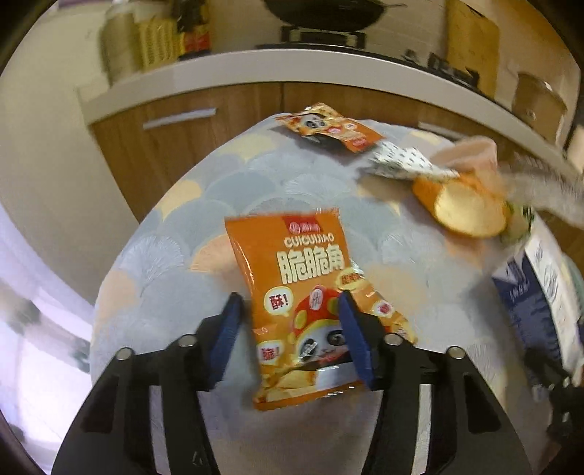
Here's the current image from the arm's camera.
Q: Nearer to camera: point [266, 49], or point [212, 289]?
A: point [212, 289]
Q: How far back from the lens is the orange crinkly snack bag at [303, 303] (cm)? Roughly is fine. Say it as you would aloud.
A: eleven centimetres
